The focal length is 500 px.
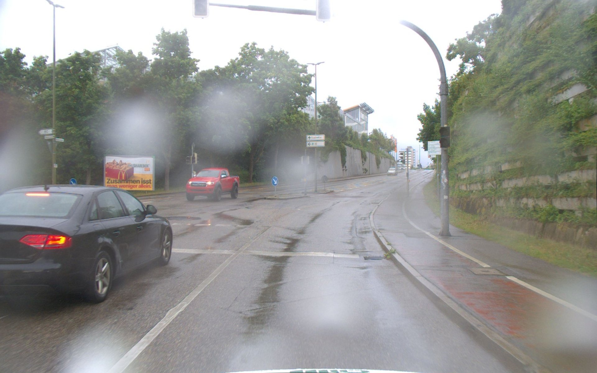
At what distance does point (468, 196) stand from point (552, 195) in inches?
351

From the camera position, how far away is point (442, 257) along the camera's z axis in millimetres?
9744

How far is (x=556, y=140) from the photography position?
12.6 meters

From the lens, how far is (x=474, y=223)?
55.2 feet

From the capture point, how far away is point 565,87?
12361mm

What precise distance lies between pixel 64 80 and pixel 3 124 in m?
6.25

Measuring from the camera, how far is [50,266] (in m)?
5.27

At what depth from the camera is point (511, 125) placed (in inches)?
685

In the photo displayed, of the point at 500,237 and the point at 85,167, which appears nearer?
the point at 500,237

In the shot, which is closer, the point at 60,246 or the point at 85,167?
the point at 60,246

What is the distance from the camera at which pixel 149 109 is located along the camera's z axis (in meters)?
39.2

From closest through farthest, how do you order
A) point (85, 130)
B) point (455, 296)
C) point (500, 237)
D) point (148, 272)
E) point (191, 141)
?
1. point (455, 296)
2. point (148, 272)
3. point (500, 237)
4. point (85, 130)
5. point (191, 141)

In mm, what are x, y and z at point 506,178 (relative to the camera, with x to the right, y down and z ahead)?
(6598, -162, 16346)

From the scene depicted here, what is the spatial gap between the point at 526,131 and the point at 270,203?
18221mm

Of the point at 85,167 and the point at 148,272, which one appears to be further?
the point at 85,167

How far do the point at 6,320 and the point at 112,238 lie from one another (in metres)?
1.32

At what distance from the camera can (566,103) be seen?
12239 millimetres

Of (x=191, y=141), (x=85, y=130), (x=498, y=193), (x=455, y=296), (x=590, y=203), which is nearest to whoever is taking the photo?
(x=455, y=296)

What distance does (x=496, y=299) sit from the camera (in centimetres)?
617

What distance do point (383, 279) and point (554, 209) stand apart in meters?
6.18

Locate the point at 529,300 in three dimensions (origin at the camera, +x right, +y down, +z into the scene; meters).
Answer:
(2.76, 1.36, 6.12)

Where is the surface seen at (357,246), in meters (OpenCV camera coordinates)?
(1.34, 1.50, 12.41)

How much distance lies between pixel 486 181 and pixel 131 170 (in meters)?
29.6
